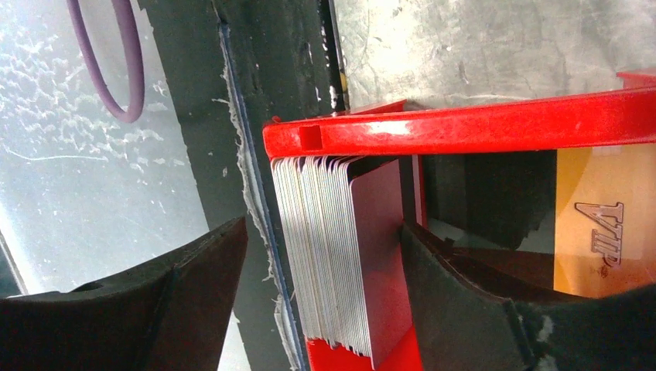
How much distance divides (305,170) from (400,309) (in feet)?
0.264

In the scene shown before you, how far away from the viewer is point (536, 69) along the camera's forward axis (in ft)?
0.429

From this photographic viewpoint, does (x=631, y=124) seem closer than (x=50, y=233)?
Yes

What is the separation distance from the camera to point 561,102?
0.065 metres

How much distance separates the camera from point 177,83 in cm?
21.7

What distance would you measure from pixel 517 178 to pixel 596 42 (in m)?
0.056

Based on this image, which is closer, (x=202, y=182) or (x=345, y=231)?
(x=345, y=231)

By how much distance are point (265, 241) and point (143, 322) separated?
0.150m

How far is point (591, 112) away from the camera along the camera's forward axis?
63 millimetres

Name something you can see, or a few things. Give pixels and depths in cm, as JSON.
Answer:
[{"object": "orange-gold card", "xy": [596, 225], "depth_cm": 13.3}]

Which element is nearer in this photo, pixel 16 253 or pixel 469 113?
pixel 469 113

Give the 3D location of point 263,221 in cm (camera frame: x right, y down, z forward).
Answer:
(-4.6, 2.4, 21.8)

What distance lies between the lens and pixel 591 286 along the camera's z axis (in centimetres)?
14.1

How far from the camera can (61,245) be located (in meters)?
0.382

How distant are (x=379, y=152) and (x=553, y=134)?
39 mm

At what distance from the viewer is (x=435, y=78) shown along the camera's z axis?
0.489 ft

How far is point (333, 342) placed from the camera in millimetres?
147

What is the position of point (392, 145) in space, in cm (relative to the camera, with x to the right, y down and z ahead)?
(1.5, -1.0, 8.5)
